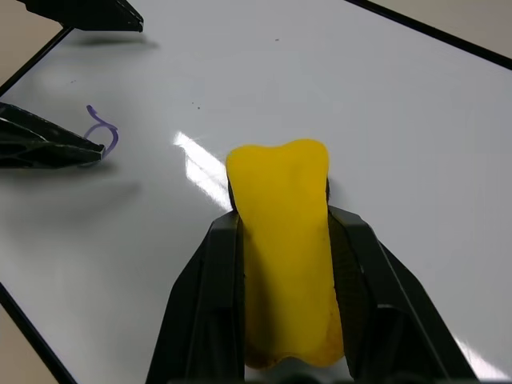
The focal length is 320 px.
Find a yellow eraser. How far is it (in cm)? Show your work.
Pixel: (278, 182)
Edge pixels: (276, 146), (292, 356)
Size in the image = sqrt((292 - 276)**2 + (356 - 146)**2) = 211 px
True size ~ 6.4 cm
Distance = focal length * true size / size in the image = 320 * 6.4 / 211 = 9.7 cm
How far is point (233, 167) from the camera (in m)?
0.103
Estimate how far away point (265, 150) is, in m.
0.106
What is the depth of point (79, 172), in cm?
14.0
